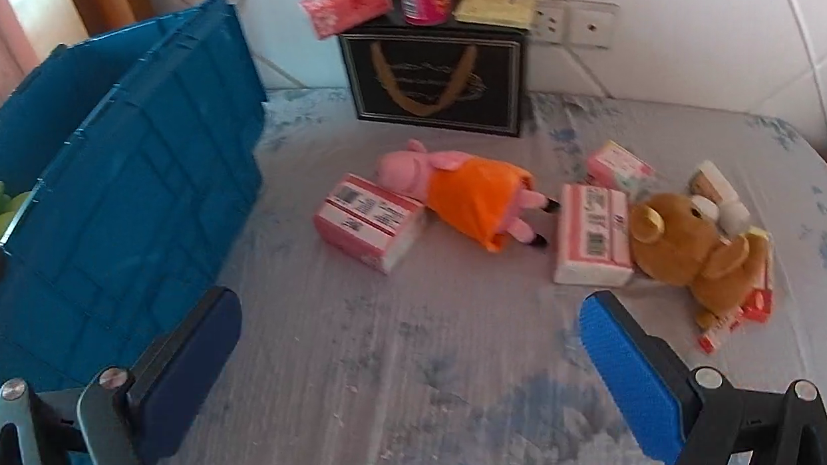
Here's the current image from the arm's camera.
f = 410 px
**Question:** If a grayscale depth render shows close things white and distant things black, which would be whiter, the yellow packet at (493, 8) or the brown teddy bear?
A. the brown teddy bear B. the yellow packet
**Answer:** A

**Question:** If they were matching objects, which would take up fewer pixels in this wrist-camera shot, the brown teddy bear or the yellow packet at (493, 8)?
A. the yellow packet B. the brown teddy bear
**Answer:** A

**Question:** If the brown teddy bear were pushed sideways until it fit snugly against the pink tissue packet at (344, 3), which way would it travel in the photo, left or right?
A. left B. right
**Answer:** A

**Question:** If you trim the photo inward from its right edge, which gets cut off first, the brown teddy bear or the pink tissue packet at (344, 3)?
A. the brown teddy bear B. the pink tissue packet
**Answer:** A

